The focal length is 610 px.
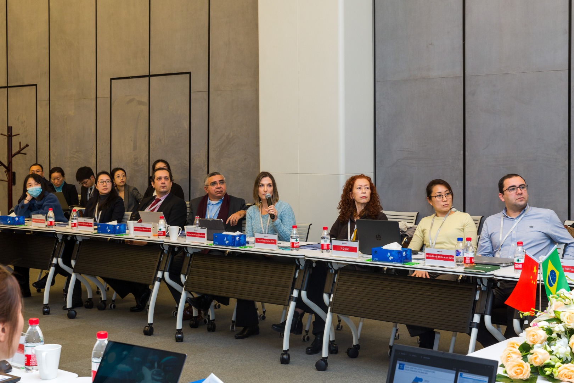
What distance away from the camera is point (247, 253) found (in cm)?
466

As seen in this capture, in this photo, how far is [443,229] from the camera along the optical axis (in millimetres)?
4410

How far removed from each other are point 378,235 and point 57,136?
672 cm

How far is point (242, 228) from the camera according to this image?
5.75 metres

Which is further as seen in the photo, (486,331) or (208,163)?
(208,163)

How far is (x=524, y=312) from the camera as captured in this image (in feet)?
6.94

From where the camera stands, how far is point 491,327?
344 centimetres

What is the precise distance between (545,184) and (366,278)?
272 cm

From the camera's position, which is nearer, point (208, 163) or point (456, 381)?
point (456, 381)

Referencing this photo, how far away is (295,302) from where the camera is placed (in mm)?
4102

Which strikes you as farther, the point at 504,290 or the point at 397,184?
the point at 397,184

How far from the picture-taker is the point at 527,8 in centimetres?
582

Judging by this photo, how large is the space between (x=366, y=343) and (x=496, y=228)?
1275 millimetres

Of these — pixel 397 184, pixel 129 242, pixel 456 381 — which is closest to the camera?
pixel 456 381

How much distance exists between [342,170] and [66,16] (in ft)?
17.2

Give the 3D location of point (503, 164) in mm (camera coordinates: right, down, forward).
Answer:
(2120, -269, 5961)

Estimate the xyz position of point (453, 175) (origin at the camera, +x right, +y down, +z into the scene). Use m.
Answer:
(1.71, -0.17, 6.25)

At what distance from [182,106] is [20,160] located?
10.8ft

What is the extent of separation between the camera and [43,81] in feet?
30.5

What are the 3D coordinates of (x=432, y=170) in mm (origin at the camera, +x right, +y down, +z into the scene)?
(1513, -224, 6352)

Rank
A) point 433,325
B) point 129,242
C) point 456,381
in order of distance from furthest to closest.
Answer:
1. point 129,242
2. point 433,325
3. point 456,381

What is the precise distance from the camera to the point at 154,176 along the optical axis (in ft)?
18.9

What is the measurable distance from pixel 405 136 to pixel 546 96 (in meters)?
1.43
